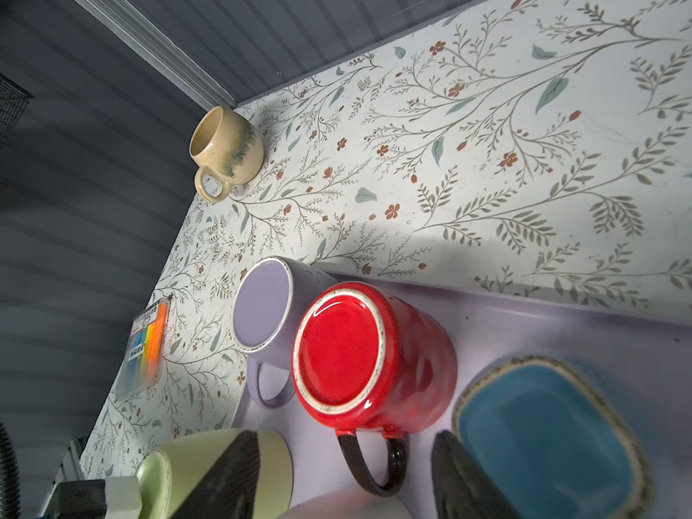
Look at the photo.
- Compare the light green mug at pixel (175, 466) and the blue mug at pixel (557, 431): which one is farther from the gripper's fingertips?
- the light green mug
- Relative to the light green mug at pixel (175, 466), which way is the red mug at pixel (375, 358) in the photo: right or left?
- right
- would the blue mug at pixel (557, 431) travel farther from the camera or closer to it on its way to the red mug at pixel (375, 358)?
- farther
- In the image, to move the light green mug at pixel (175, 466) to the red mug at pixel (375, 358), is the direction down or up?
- up
